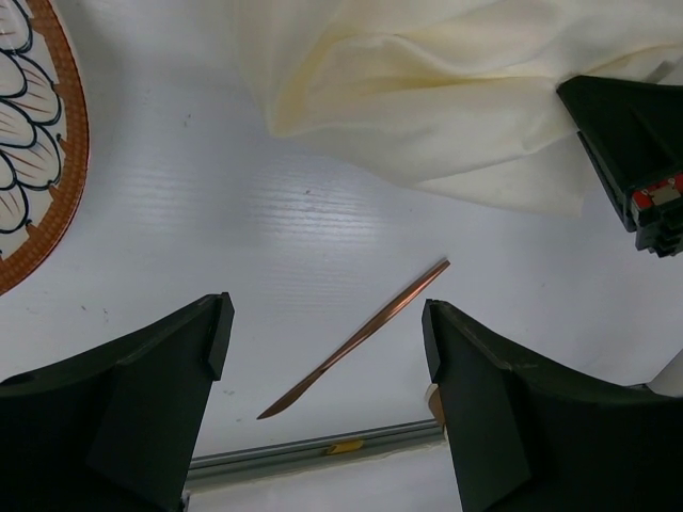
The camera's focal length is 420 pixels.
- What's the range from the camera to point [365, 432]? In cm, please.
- 44.6 centimeters.
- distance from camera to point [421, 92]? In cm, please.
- 22.6 centimeters.
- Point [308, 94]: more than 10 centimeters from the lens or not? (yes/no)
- Yes.
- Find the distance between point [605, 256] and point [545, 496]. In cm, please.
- 41.4 centimeters.
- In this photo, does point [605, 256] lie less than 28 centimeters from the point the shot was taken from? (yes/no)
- No.
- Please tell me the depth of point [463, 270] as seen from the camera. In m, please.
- 0.346 meters.
